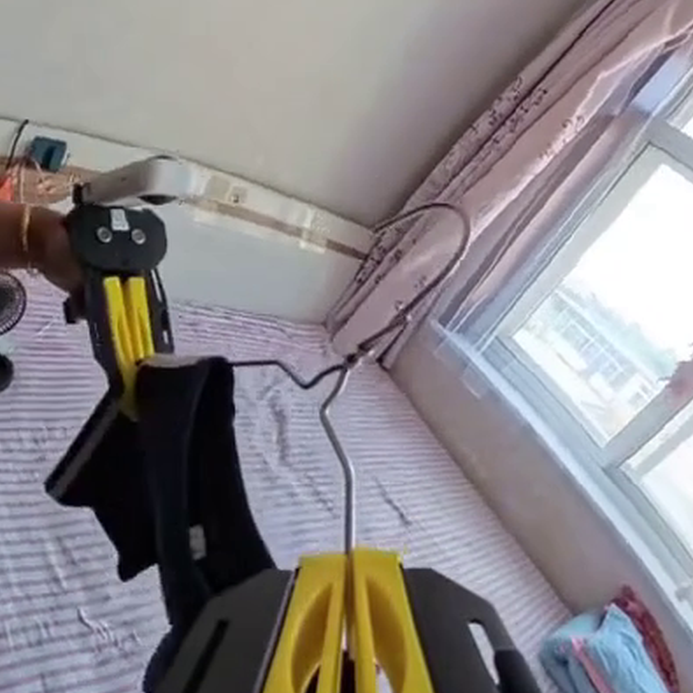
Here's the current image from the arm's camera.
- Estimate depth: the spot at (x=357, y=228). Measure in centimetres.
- 242.2cm.
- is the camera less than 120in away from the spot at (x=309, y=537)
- Yes.
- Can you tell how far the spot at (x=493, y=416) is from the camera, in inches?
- 84.7in.
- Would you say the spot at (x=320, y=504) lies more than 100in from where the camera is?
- No.
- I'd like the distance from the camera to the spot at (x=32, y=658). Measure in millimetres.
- 703mm.
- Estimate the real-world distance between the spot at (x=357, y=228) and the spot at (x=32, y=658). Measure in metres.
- 2.152m.
